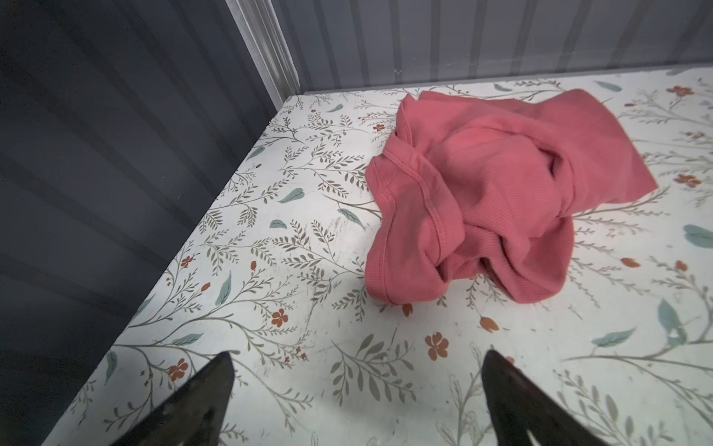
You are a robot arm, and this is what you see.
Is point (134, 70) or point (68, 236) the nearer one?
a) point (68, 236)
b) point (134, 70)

a

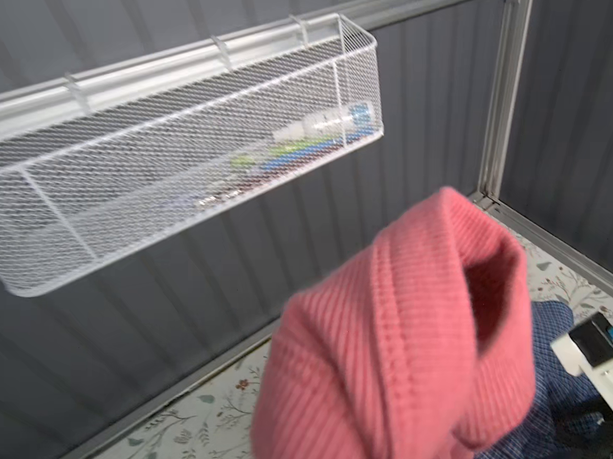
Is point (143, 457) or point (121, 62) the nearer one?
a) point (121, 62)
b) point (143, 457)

b

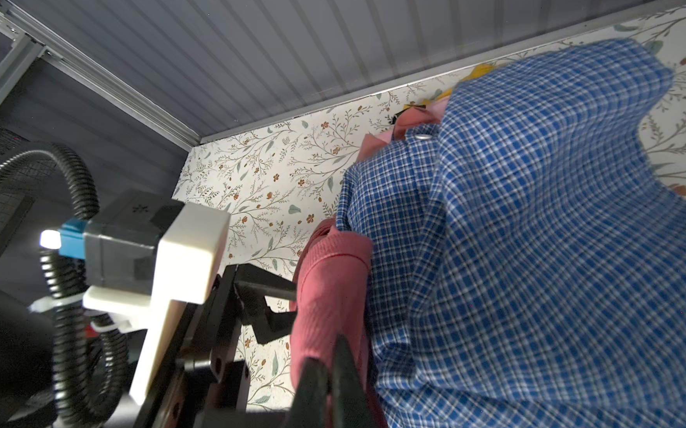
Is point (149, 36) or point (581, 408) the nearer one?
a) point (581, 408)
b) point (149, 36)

a

